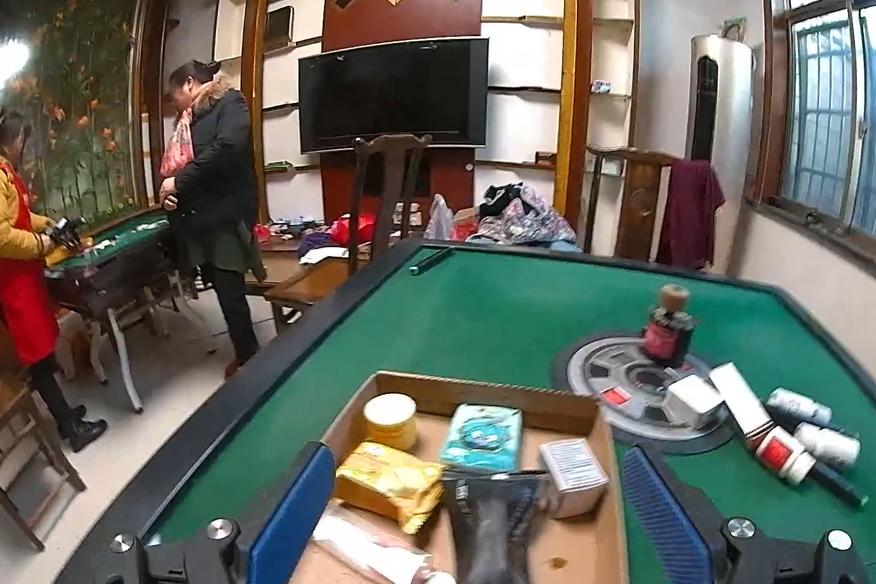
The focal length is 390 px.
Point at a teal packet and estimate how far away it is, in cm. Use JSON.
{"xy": [483, 434], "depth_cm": 29.7}
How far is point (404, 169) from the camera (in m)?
1.283
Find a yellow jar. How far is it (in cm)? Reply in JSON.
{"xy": [390, 419], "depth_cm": 28.9}
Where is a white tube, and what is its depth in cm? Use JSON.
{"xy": [746, 405], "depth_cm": 31.4}
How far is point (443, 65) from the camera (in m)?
1.830
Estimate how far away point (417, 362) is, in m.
0.428
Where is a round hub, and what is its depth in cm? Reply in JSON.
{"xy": [609, 366], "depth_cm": 43.1}
